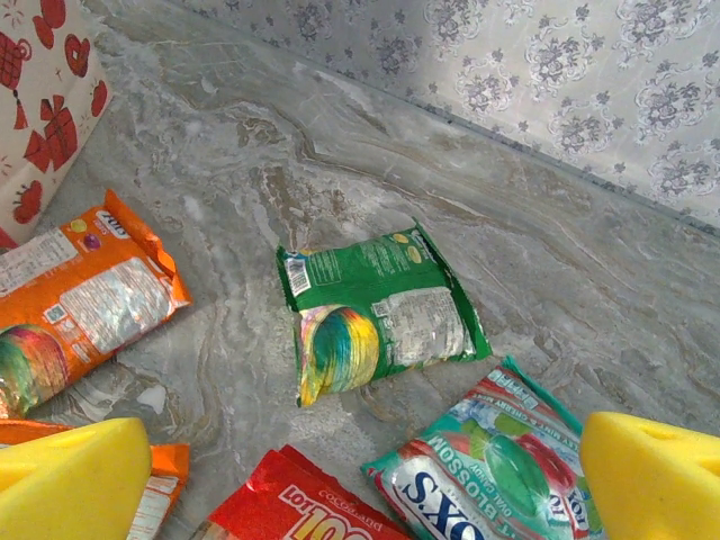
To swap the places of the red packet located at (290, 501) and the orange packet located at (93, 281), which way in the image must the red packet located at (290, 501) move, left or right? left
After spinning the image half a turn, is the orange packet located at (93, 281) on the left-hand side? no
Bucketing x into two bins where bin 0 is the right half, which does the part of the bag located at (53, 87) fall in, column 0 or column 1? column 1
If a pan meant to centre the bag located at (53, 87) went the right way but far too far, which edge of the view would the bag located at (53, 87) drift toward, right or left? right
